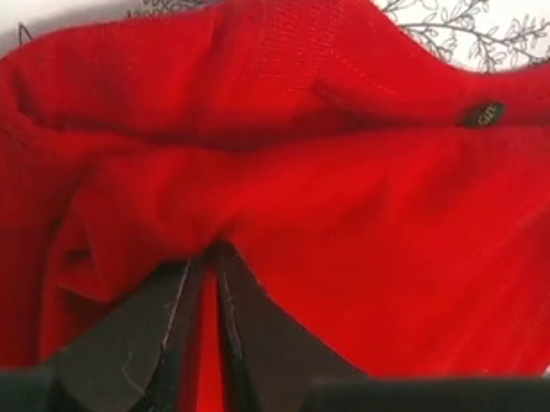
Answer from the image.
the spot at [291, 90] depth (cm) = 14
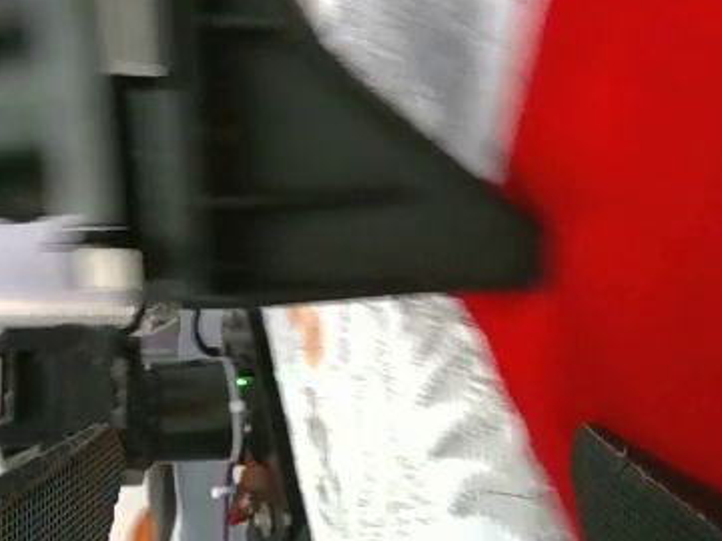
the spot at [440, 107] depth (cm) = 26
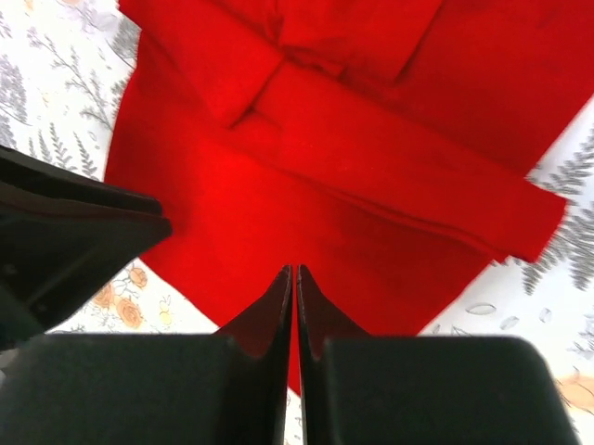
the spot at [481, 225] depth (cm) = 14
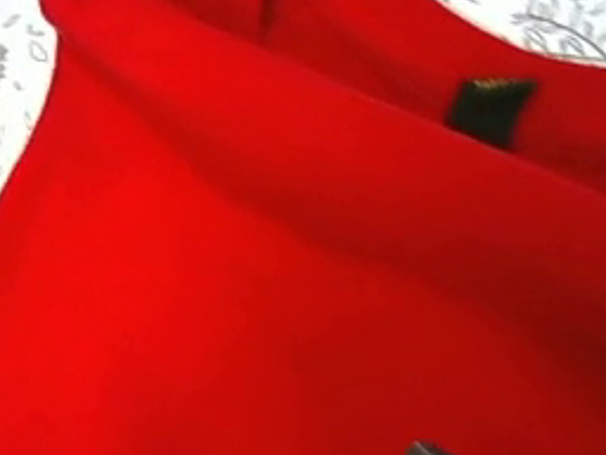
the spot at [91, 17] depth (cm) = 28
